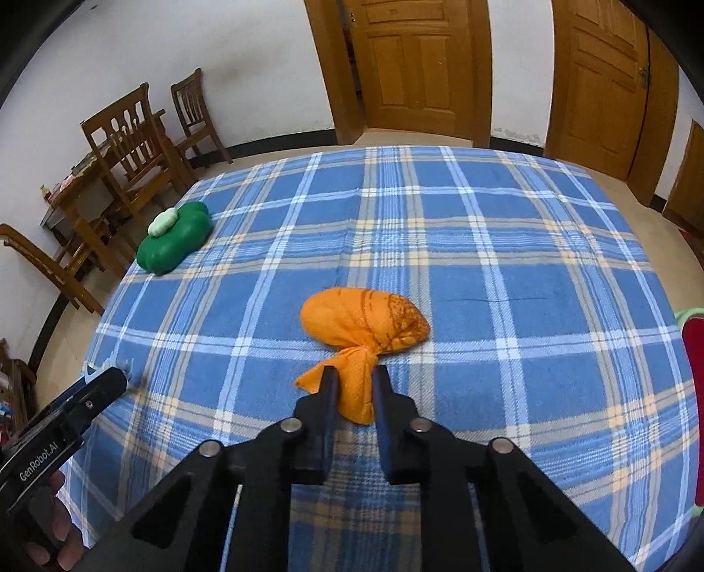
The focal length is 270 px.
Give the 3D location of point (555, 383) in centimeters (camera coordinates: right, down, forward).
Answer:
(10.4, 4.0, 10.6)

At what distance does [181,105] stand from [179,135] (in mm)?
325

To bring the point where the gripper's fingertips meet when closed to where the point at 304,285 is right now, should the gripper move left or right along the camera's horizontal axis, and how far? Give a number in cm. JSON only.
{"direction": "left", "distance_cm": 3.2}

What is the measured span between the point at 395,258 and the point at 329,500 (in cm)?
14.5

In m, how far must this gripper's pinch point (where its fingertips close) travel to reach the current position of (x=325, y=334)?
0.027

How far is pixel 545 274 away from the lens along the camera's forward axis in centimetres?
14.4

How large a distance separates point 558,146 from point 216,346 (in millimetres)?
1876

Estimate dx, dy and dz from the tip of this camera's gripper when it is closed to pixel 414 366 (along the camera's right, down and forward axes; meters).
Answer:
(0.030, -0.006, 0.001)

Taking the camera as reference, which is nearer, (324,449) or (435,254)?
(324,449)

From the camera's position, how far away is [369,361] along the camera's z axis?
0.119 meters

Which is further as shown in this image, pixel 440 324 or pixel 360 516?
pixel 440 324

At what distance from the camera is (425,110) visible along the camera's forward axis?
141.2 centimetres

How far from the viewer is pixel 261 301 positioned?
0.172 meters

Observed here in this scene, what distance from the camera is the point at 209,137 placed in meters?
1.706

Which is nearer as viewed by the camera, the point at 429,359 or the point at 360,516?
the point at 360,516

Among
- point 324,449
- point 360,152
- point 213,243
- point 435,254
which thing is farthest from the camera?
point 360,152

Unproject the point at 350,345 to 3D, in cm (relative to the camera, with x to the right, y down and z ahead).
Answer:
(-0.1, 1.9, 13.0)

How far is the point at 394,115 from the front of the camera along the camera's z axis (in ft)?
5.050

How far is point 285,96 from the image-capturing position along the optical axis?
1.361 metres

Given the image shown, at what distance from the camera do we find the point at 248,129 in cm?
164.2

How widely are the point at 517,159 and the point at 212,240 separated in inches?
13.38

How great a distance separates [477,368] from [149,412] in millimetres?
208

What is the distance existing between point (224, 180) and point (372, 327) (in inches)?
12.69

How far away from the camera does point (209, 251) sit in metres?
0.220

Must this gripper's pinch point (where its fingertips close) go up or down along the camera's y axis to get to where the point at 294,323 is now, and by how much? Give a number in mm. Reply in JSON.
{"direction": "up", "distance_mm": 26}

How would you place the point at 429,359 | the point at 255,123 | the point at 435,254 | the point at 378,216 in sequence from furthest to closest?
the point at 255,123 → the point at 378,216 → the point at 435,254 → the point at 429,359

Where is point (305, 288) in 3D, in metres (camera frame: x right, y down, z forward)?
(-0.031, -0.011, 0.172)
